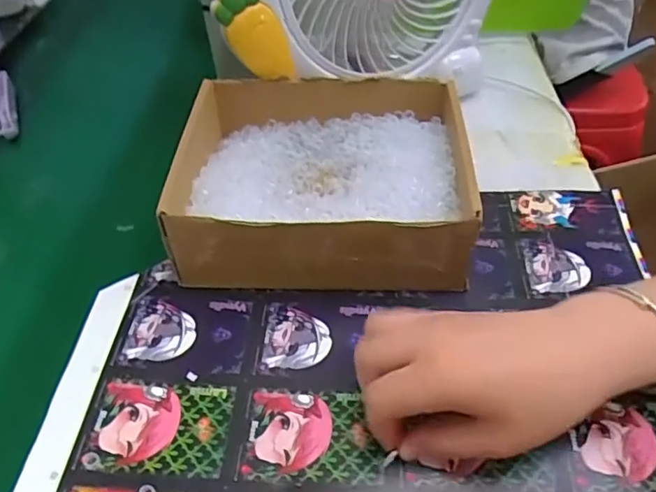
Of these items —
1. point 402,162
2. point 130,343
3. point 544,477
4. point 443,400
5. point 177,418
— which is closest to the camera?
point 443,400

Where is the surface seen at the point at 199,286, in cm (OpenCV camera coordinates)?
(-9.2, 2.9, 39.8)

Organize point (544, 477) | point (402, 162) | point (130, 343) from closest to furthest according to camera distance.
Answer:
1. point (544, 477)
2. point (130, 343)
3. point (402, 162)

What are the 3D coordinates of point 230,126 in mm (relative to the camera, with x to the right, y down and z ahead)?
(-86, -105, 490)

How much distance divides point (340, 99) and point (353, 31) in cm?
6.5

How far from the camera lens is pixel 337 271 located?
14.92 inches

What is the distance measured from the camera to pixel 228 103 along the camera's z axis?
1.551ft

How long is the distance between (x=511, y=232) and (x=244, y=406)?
241 mm

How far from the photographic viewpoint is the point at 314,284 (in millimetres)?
391

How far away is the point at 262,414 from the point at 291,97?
10.38 inches

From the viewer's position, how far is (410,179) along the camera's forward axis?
416 mm

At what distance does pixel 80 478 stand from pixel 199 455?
65 millimetres

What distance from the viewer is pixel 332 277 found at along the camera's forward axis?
0.385 m

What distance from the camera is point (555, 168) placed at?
484 mm

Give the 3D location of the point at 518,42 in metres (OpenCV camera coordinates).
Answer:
(0.212, -0.226, 0.620)

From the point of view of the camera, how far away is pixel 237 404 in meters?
0.340

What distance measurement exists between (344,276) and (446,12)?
0.921 feet

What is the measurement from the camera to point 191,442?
0.324m

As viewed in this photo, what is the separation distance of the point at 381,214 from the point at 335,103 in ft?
0.388

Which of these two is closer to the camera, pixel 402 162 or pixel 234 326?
pixel 234 326

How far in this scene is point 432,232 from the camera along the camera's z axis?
34.8 cm

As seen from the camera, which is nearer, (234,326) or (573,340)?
(573,340)

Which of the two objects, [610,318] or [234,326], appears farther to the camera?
[234,326]
